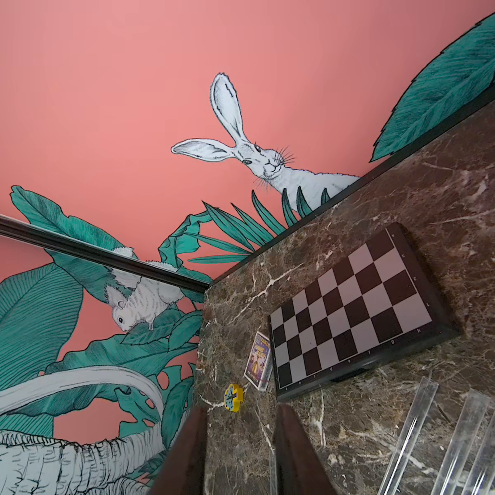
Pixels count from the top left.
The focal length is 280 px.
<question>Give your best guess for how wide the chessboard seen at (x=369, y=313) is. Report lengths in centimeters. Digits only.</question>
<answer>14</answer>
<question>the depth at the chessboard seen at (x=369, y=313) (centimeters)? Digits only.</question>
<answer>36</answer>
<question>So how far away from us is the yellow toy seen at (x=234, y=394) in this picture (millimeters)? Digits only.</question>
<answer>585</answer>
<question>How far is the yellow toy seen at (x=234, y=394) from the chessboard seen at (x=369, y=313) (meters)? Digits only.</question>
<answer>0.35</answer>
